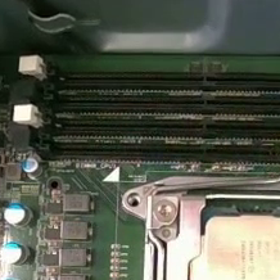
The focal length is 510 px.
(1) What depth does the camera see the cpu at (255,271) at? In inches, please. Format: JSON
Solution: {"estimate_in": 7.1}
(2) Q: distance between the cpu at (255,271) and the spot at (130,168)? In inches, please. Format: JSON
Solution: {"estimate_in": 2.5}
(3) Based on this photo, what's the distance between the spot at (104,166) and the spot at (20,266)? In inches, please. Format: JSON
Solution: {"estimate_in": 2.0}
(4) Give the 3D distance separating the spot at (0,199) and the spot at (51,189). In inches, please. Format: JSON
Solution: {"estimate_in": 0.8}
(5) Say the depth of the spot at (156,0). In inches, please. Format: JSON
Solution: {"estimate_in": 7.5}
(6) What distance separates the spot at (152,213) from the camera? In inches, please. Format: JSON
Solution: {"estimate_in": 7.6}
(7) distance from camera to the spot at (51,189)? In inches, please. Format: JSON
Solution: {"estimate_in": 8.0}
